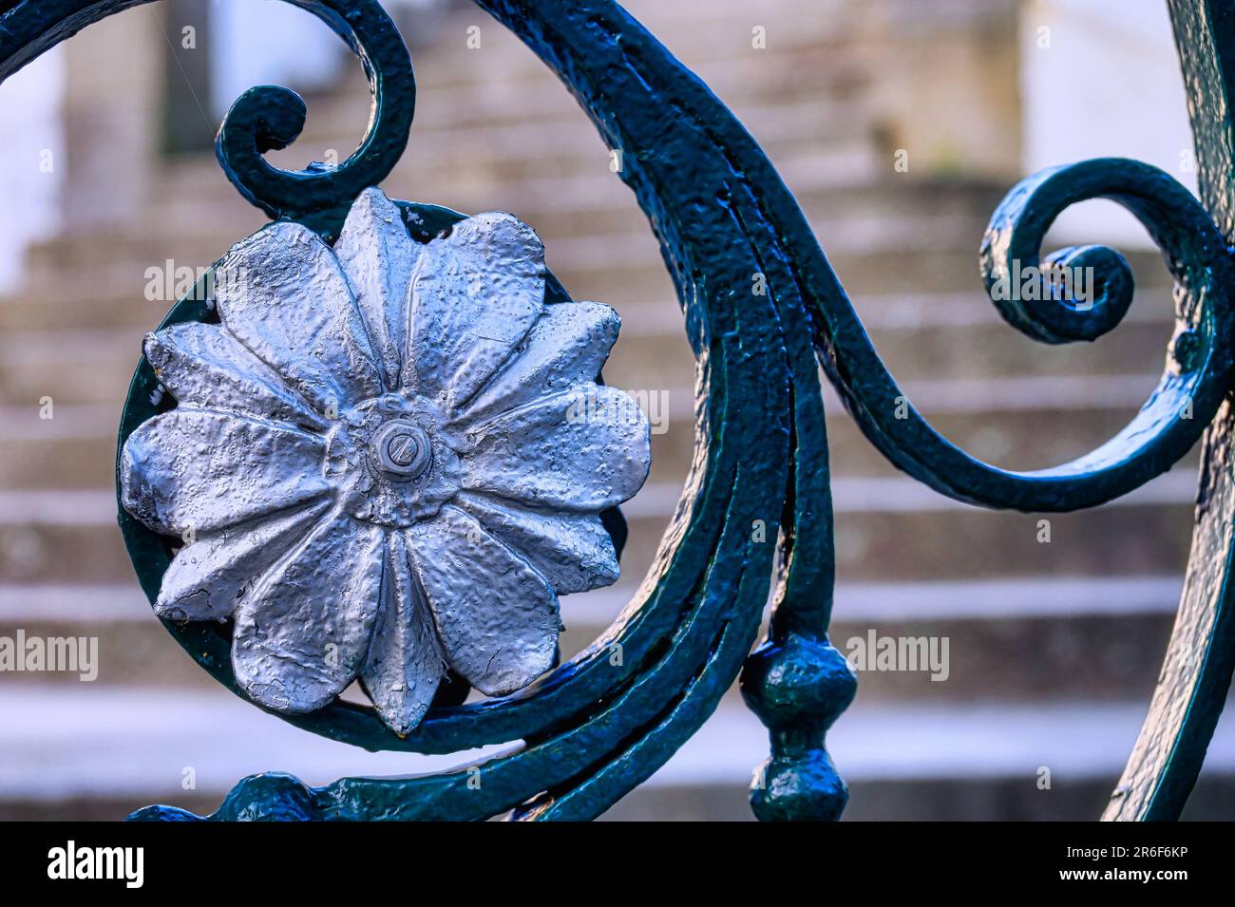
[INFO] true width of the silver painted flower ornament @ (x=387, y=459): 100mm.
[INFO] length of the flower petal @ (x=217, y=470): 38mm.
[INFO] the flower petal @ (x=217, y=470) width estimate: 22mm.
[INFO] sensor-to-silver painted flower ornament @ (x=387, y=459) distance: 325mm.
